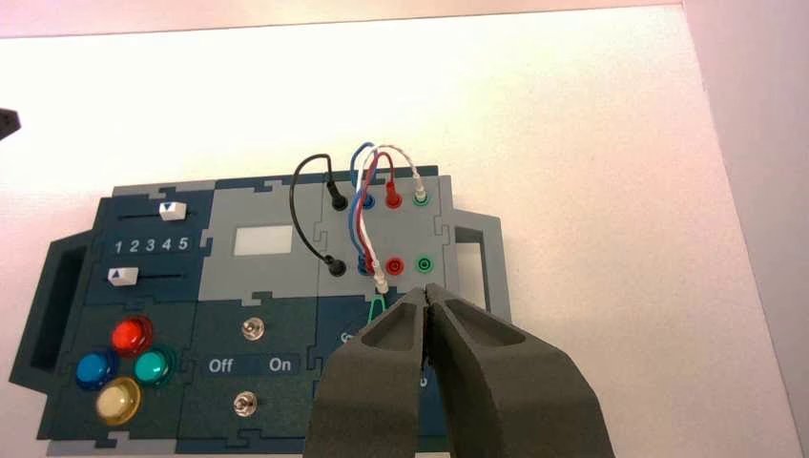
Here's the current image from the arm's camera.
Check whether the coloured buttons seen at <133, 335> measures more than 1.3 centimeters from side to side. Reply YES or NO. YES
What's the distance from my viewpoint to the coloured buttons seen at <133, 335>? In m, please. Somewhere near 0.307 meters.
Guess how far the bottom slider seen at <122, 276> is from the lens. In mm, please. I'd say 326 millimeters.
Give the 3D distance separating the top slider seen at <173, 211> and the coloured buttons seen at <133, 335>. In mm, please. Best guess: 102 millimeters.
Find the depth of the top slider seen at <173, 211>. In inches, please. Somewhere near 13.3 inches.
